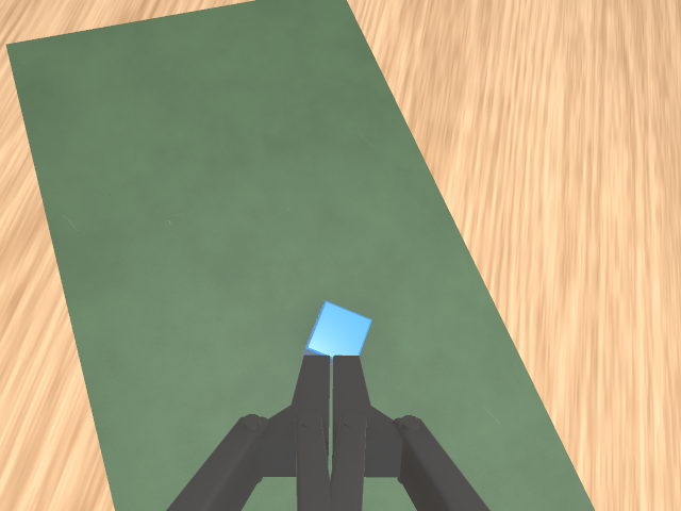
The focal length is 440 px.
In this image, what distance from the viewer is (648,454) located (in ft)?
0.925

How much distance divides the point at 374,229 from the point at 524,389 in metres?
0.142

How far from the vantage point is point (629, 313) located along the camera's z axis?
31.1 centimetres

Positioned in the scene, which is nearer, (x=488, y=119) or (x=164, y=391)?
(x=164, y=391)

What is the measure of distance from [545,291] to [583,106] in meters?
0.169

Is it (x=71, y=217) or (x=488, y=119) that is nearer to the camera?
(x=71, y=217)

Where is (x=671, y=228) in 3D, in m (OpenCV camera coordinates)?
(0.255, -0.021, 0.340)

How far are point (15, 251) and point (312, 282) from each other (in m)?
0.179

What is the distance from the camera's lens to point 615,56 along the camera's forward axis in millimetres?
388

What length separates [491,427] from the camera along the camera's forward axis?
0.894ft

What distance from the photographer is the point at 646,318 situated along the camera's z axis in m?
0.312

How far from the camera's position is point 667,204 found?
0.346 m

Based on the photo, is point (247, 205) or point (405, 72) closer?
point (247, 205)

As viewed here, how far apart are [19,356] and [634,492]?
0.374 metres

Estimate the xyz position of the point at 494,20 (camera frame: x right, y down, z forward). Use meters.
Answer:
(0.133, -0.202, 0.381)

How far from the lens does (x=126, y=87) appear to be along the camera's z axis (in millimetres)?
310

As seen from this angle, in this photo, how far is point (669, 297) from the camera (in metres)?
0.320
